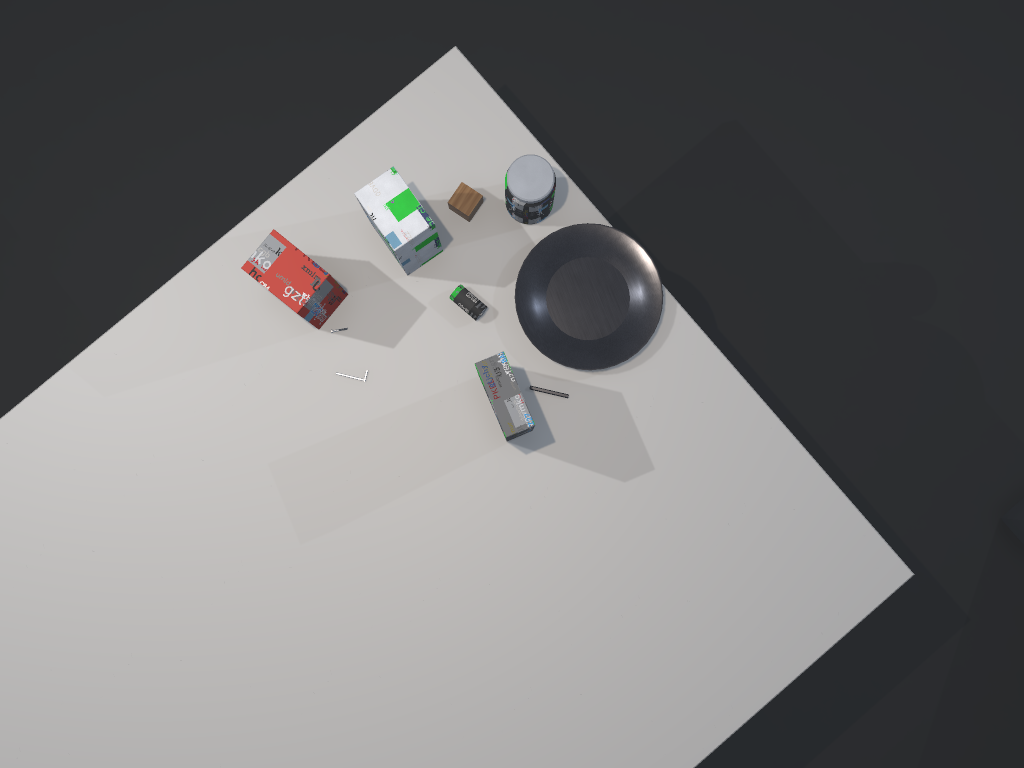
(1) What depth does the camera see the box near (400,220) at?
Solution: It's 136 cm away.
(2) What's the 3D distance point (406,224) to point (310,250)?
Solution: Estimated: 23 cm.
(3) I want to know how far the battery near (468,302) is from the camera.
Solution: Depth: 150 cm.
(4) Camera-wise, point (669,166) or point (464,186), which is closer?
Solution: Point (464,186) sits closer.
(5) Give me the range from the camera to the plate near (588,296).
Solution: 153 cm or so.
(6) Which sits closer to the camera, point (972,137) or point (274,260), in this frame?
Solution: Point (274,260) is closest.
